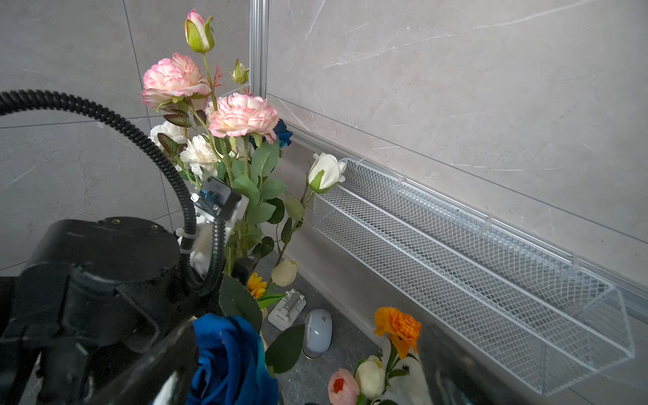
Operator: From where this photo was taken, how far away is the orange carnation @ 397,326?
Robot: That's 11.1 inches.
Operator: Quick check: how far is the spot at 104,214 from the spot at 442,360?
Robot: Close to 27.3 inches.
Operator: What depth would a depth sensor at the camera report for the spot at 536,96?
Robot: Maybe 11.7 inches.
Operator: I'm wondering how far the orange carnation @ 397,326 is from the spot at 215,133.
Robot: approx 11.7 inches
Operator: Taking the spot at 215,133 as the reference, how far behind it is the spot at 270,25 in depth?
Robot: The spot at 270,25 is 13.4 inches farther back.
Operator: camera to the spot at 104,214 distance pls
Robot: Depth: 20.8 inches.
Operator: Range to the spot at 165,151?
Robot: Close to 14.2 inches.
